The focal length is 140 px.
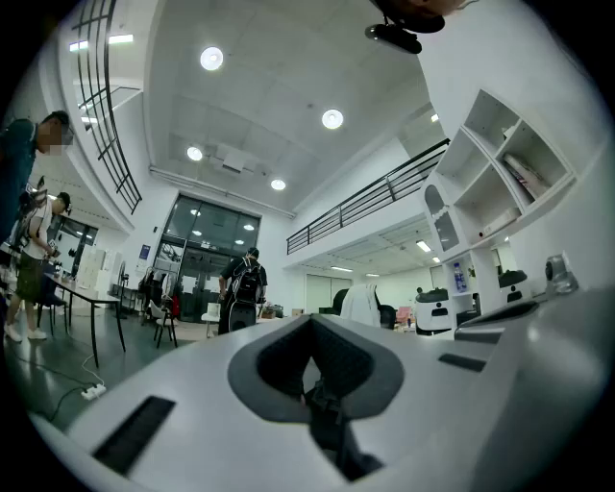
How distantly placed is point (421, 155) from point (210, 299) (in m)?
7.182

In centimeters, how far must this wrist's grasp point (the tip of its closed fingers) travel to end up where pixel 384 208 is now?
337.2

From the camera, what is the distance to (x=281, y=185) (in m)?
5.035

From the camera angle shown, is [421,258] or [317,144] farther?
[421,258]

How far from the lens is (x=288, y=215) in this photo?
640.5 centimetres

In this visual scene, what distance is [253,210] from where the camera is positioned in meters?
5.641

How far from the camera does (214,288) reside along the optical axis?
433.8cm

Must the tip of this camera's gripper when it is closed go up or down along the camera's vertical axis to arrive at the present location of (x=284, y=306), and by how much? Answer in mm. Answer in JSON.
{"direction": "down", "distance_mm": 2231}

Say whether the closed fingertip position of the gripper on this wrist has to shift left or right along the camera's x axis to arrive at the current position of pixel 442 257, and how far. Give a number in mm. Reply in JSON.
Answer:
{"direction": "right", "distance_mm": 1014}

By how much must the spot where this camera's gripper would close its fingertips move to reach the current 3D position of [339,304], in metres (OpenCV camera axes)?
(0.233, 0.404, 0.975)

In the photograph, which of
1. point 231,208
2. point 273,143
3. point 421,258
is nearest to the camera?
point 273,143

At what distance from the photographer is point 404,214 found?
254.6 centimetres

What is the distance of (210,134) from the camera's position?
3180mm

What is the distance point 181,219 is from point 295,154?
4548mm

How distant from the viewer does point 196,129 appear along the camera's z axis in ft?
9.509

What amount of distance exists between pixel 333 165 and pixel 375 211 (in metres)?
2.491

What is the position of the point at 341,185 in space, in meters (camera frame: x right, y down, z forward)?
(1.081, -2.000, 4.554)

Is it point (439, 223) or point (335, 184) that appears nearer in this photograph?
point (439, 223)

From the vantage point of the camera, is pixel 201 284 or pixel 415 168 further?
pixel 201 284

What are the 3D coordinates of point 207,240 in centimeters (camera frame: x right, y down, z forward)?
(-361.1, -19.2, 454.2)

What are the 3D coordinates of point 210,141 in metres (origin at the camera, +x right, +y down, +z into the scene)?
(-3.019, -3.224, 3.398)

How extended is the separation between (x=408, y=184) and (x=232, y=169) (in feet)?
15.945

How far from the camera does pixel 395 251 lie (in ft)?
14.056

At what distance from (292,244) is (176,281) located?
4.364 meters

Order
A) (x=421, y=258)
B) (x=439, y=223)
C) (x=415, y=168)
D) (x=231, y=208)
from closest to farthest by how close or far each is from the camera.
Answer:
(x=439, y=223)
(x=415, y=168)
(x=421, y=258)
(x=231, y=208)

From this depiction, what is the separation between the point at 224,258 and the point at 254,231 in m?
1.623

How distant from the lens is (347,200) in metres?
4.049
